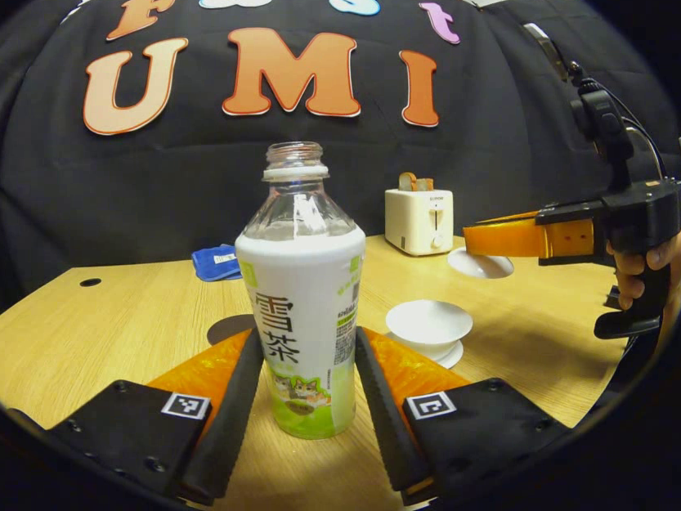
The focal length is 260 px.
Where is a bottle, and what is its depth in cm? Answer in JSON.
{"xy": [300, 242], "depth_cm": 9.1}
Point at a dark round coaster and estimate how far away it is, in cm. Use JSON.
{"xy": [235, 324], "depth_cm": 29.6}
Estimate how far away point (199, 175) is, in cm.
57.6
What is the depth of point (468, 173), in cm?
76.5
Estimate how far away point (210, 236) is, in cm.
62.7
